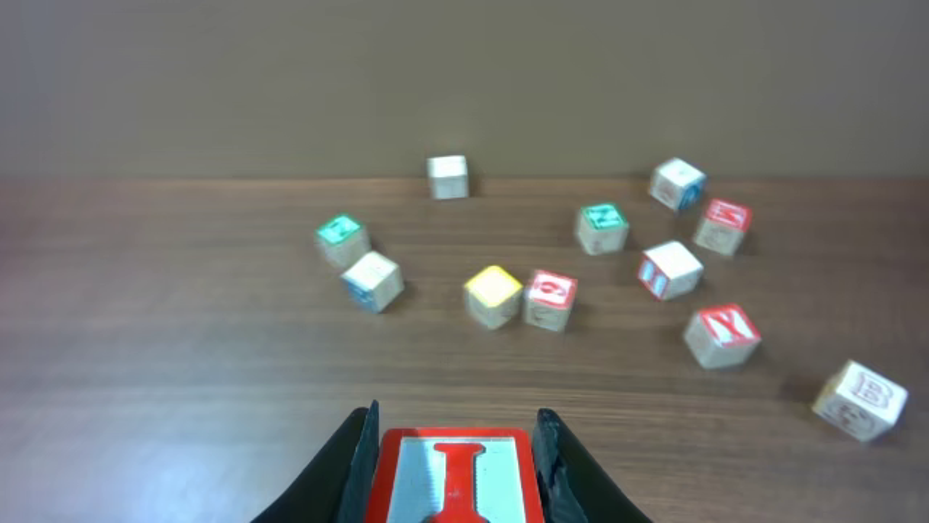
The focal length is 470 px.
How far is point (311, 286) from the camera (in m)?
0.402
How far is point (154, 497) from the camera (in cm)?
29.1
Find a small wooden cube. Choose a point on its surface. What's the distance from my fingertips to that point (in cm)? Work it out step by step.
Where the fingertips would meet: at (459, 433), depth ≈ 9.5 cm
Small wooden cube: at (860, 404), depth ≈ 27.7 cm
Forward = object depth - fingertip depth = 27.7 - 9.5 = 18.2 cm
Right of the fingertips ≈ 23.8 cm
Down from the fingertips ≈ 5.1 cm
Distance = √(forward² + right² + down²) = √(18.2² + 23.8² + 5.1²) = 30.4 cm
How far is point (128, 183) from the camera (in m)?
0.518
